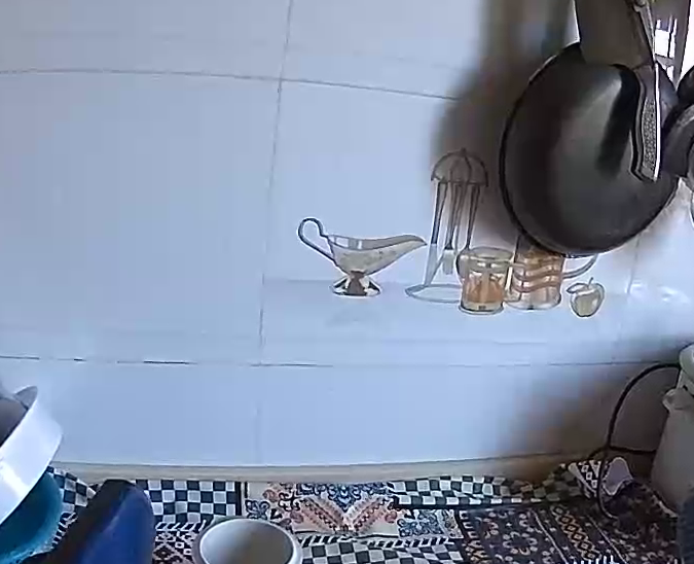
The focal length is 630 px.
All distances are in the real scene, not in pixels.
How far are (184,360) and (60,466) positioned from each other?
0.200m

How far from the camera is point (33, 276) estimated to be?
1.935 feet

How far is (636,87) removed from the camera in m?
0.554

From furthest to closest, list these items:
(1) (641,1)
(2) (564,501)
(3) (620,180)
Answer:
(2) (564,501), (3) (620,180), (1) (641,1)

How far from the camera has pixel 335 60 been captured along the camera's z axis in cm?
58.8

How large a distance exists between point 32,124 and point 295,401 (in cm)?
40.3

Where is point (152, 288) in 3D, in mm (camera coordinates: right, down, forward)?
(-197, 6, 619)

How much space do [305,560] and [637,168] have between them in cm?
51.5

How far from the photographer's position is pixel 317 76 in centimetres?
59.0

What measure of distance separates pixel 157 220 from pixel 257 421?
24.3cm

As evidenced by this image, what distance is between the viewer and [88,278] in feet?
1.977

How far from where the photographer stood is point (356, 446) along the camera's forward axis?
71.7 centimetres

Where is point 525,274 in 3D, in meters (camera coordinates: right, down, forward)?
(0.201, -0.010, 0.693)

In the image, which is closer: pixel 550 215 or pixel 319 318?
pixel 550 215

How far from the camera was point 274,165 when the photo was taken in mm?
608

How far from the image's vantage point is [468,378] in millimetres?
719

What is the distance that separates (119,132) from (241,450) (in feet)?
1.198

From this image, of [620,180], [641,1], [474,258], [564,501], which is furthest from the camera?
[564,501]

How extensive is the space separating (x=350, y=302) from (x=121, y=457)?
1.026 ft

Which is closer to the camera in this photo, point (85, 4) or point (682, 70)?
point (85, 4)

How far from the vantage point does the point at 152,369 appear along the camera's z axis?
643mm

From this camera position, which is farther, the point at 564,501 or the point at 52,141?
the point at 564,501

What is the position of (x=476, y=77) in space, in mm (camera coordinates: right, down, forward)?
(129, -211, 618)
